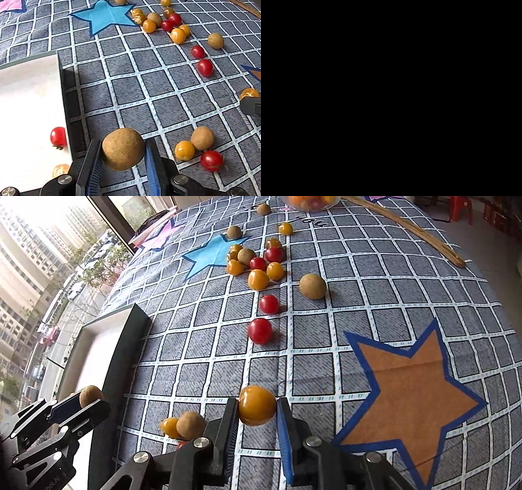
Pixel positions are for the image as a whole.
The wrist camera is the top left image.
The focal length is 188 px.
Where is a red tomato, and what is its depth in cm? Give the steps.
Location: (58, 137)
Endpoints: (56, 126), (59, 148)
Size in the image = sqrt((59 - 56)^2 + (148 - 126)^2) = 22 px
Physical size ≈ 2.2 cm
Distance from the camera = focal length * physical size / size in the image = 188 * 2.2 / 22 = 18.8 cm
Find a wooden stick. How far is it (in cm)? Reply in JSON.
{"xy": [232, 0], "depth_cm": 38.6}
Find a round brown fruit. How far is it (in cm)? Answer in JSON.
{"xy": [123, 148], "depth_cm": 10.6}
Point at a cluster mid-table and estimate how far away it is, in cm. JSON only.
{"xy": [167, 24], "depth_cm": 29.1}
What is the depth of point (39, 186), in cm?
16.0
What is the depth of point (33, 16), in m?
0.345
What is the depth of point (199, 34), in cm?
29.7
